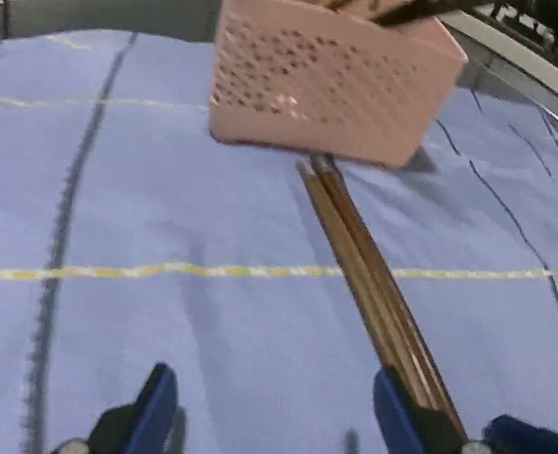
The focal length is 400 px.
Estimate how far from the lens the point at (85,244) is.
Options: 172 millimeters | 80 millimeters
-> 172 millimeters
Estimate how far from the lens the point at (160,255) is.
Options: 180 millimeters | 92 millimeters | 47 millimeters
-> 180 millimeters
Estimate how far from the lens the point at (441,130) is.
Options: 396 millimeters | 197 millimeters
-> 396 millimeters
Estimate how far from the lens the point at (43,404) is.
Options: 58 millimeters | 233 millimeters | 116 millimeters
-> 116 millimeters
Estimate how far from the lens the point at (384,261) is.
Options: 219 millimeters | 132 millimeters
-> 219 millimeters
Estimate how far from the lens the point at (166,377) is.
Options: 54 millimeters | 107 millimeters | 27 millimeters
-> 107 millimeters
How far is the point at (427,67) from where the picture was taken?
Options: 134 millimeters | 238 millimeters
-> 238 millimeters
Kindly provide the distance between the point at (166,377) and the point at (43,404).
Options: 58 millimeters | 109 millimeters | 30 millimeters
-> 58 millimeters
